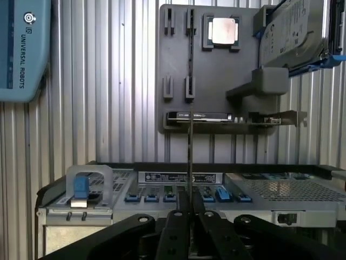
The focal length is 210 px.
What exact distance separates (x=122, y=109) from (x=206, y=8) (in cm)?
22.4

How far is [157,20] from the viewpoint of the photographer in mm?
364

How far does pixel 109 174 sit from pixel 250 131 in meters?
0.259

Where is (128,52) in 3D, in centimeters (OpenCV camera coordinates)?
(-7.6, -13.7, 36.4)

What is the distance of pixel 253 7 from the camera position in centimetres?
36.2

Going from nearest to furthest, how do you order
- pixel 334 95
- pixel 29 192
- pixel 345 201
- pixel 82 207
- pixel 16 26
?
1. pixel 82 207
2. pixel 345 201
3. pixel 16 26
4. pixel 29 192
5. pixel 334 95

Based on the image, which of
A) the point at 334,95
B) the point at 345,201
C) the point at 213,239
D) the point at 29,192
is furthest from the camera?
the point at 334,95

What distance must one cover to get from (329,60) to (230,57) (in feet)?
0.553

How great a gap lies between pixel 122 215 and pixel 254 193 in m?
0.163

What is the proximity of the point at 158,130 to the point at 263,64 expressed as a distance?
0.206 meters

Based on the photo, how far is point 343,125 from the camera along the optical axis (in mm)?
393

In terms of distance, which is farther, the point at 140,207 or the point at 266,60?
the point at 266,60

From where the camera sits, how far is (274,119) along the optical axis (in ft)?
0.978

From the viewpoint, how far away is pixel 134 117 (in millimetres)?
370

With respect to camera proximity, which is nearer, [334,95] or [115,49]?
[115,49]

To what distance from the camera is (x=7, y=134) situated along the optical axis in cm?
35.9

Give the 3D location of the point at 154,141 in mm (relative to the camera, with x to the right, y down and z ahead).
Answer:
(-32, 15, 374)

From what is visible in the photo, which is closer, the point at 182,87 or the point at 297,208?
the point at 297,208

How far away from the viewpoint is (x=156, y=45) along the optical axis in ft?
1.200

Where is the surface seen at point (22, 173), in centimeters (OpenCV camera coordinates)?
(-25.8, 7.0, 36.2)

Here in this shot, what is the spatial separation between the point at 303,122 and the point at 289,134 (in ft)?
0.483

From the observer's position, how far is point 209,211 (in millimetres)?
114

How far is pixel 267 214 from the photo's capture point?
21.2 centimetres
